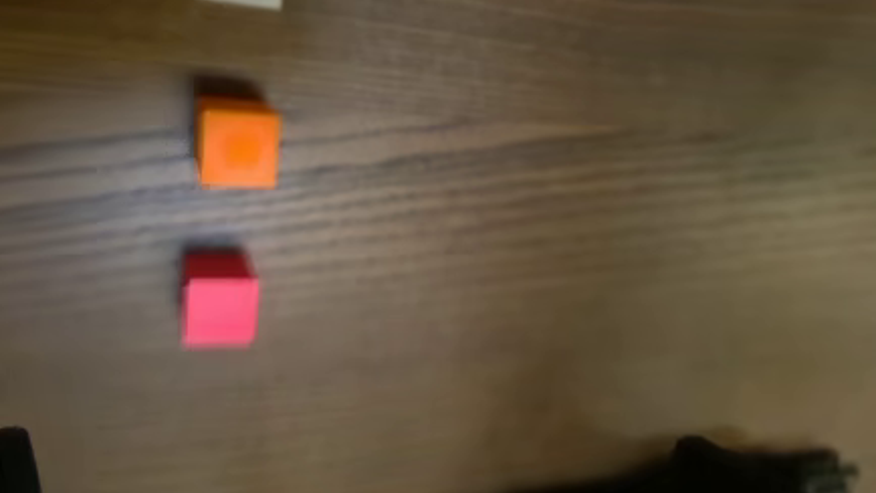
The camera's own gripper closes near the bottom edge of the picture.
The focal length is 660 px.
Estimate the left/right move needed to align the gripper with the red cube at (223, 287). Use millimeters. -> Approximately 47 millimeters left.
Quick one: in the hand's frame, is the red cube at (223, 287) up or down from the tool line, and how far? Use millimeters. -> The gripper should go 47 millimeters down.
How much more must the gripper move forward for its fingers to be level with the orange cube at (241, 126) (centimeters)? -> Looks like 13.6 centimeters.
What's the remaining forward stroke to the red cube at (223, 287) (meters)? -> Around 0.129 meters to go.
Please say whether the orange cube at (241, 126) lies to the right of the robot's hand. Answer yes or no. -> no
